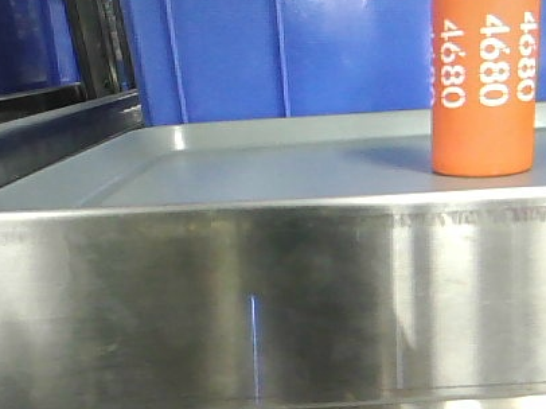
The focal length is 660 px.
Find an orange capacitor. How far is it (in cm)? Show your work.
Location: (484, 81)
Edge pixels: (433, 78), (537, 78)
Size in pixels = 537 - 433 = 104 px
Actual size: about 4.4 cm
Distance from the camera = focal length * actual size / size in pixels = 660 * 4.4 / 104 = 27.9 cm
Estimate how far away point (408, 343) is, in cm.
21.9
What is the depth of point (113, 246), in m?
0.201
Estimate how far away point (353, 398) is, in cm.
22.3
